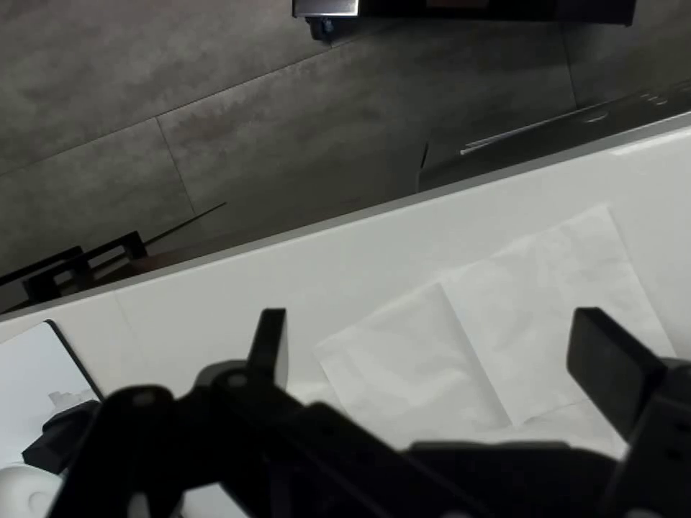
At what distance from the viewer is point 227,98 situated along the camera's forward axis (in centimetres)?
126.6

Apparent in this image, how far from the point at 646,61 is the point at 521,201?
0.963 meters

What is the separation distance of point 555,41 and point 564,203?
0.915 metres

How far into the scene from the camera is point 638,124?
1.202 feet

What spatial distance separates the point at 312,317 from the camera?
16.26 inches

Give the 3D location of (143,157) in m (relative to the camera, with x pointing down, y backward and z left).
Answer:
(-0.259, -1.341, 0.518)

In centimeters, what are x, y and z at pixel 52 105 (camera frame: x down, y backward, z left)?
(-39.6, -134.2, 75.6)

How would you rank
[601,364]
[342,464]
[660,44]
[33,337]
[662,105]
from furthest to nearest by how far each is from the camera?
[660,44] > [33,337] > [662,105] > [601,364] > [342,464]

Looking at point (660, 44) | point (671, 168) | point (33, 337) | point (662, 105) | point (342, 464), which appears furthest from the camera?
point (660, 44)

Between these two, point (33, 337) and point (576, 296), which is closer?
point (576, 296)

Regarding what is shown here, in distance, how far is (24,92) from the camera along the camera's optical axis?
1344 millimetres

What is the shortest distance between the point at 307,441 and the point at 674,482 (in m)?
0.056

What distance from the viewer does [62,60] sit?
130.4cm

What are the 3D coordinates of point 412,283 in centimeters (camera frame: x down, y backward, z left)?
(1.8, -39.4, -5.0)

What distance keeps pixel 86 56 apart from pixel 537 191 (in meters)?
1.287

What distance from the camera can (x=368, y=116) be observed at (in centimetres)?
122.5

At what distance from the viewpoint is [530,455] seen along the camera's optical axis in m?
0.096

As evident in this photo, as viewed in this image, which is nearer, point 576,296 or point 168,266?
point 576,296

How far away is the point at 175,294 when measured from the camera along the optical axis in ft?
1.398

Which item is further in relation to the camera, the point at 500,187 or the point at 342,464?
the point at 500,187

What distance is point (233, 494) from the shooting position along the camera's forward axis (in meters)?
0.112

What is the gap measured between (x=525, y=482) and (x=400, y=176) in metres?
1.185
